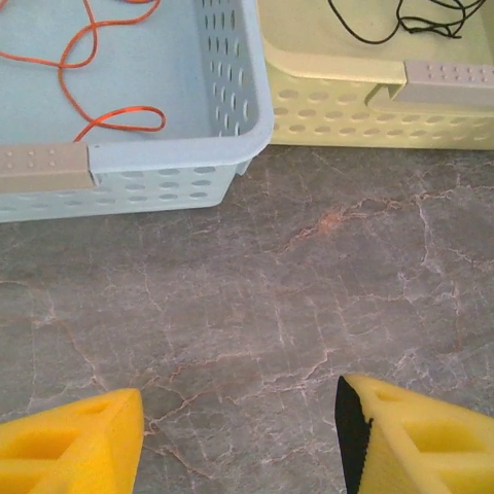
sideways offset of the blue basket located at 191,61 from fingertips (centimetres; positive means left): +2.9
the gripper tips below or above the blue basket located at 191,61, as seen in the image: below
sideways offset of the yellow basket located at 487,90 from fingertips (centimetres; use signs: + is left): -10.5
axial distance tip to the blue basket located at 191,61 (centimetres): 19.7
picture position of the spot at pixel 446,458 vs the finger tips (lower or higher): lower
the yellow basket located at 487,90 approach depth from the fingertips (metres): 0.116
